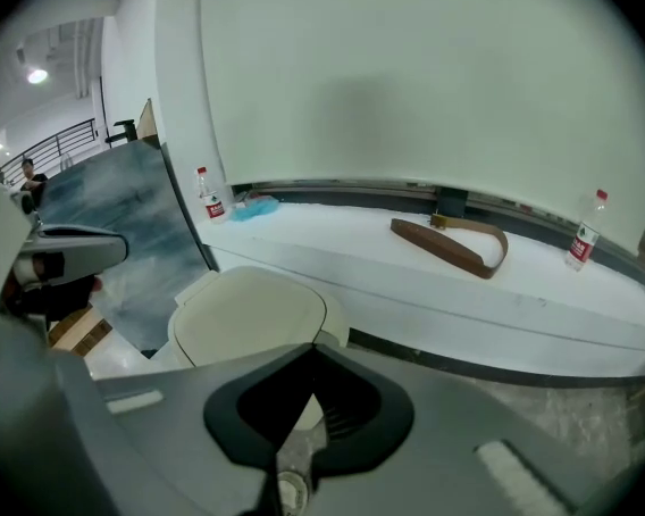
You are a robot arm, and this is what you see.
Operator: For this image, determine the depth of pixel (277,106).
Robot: I'd say 43.2 cm.
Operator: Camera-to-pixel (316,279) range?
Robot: I'd say 44.7 cm.
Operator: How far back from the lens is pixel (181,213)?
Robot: About 57.3 cm from the camera.
